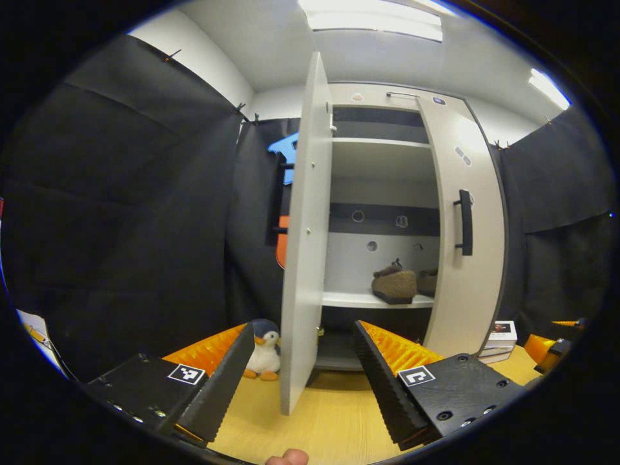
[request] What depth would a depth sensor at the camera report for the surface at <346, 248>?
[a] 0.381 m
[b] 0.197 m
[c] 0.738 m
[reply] [c] 0.738 m
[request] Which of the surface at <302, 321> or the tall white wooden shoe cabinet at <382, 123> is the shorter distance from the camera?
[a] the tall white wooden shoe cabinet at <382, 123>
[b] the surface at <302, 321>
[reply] [b] the surface at <302, 321>
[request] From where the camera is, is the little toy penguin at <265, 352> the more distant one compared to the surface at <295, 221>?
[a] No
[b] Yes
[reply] [b] Yes
